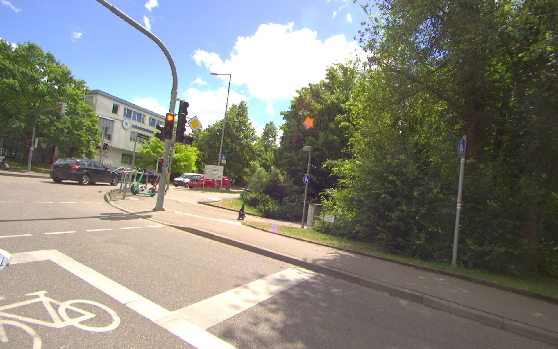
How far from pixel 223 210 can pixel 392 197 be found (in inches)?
390

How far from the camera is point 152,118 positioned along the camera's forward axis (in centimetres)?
4630

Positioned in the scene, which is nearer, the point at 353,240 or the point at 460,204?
the point at 460,204

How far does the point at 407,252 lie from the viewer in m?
8.01

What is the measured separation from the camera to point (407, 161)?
8052 mm

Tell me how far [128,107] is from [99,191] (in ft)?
109

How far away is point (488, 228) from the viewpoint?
7069mm

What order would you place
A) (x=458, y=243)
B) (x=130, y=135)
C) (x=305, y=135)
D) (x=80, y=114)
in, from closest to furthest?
(x=458, y=243) → (x=305, y=135) → (x=80, y=114) → (x=130, y=135)

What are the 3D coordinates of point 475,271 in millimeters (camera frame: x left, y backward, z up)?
(-4767, -7004, -2094)

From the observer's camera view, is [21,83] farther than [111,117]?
No

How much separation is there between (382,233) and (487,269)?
2.62m

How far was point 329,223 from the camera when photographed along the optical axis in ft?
41.4

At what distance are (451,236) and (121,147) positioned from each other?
44.1 meters

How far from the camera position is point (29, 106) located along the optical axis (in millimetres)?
29402

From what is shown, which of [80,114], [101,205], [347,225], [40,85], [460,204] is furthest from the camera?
[80,114]

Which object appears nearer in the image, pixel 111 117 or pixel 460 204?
pixel 460 204

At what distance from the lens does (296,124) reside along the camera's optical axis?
2402cm

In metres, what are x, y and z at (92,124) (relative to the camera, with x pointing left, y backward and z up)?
(21.79, -33.24, 6.44)

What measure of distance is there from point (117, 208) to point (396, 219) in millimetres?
8506

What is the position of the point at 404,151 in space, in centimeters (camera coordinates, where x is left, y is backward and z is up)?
(-348, -803, 84)

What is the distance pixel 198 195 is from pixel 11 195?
10300 millimetres

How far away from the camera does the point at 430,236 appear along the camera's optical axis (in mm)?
8297

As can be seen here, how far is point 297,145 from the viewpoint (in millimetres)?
23796
